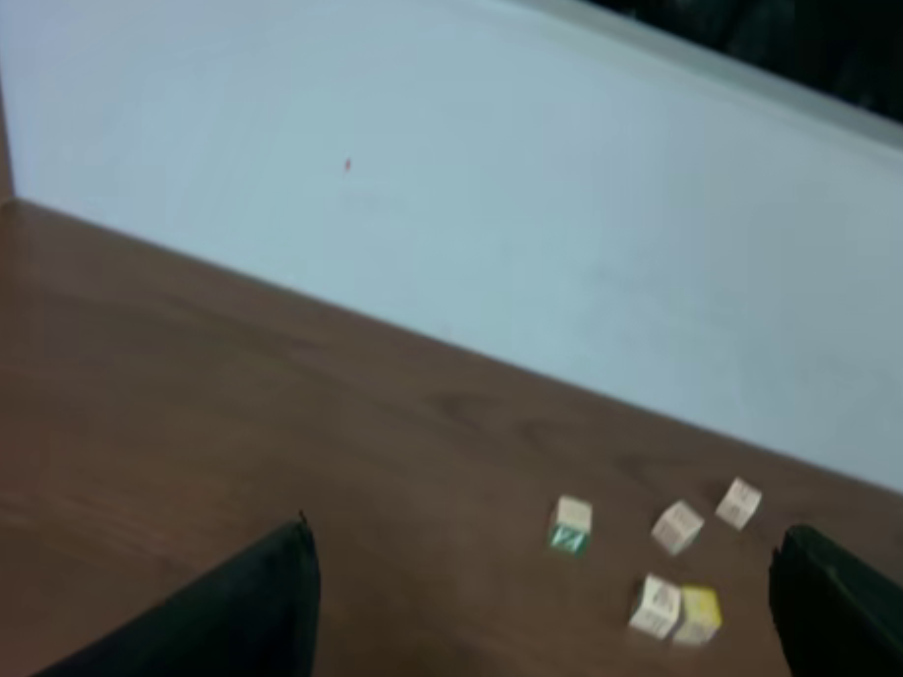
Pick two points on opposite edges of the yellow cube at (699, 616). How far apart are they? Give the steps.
True span: about 4.5 cm
Edges: (695, 644), (704, 586)
Apparent span = sqrt((704 - 695)^2 + (644 - 586)^2) = 59 px
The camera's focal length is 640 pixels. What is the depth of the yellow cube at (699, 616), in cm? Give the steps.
Distance from the camera = focal length * true span / apparent span = 640 * 4.5 / 59 = 48.8 cm
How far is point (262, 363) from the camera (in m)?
0.608
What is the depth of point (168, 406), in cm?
53.3
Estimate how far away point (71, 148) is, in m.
0.655
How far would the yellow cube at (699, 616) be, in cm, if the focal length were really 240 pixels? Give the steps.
Distance from the camera = focal length * true span / apparent span = 240 * 4.5 / 59 = 18.3 cm
